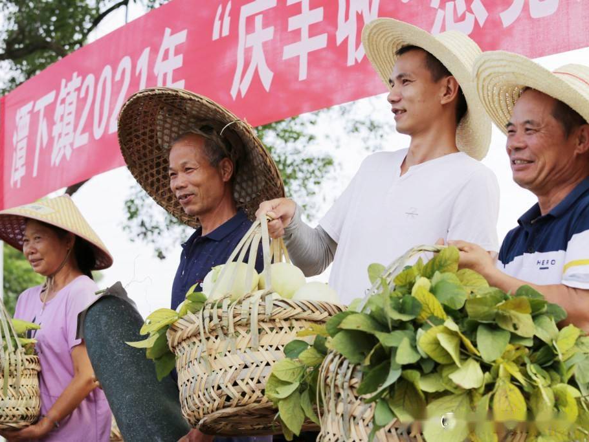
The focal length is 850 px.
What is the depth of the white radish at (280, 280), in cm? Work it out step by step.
Edges: (263, 270), (303, 285)
Actual size: about 9.8 cm
Apparent size = sqrt((303 - 263)^2 + (285 - 270)^2) = 43 px
Depth = focal length * actual size / apparent size = 850 * 9.8 / 43 = 193.7 cm
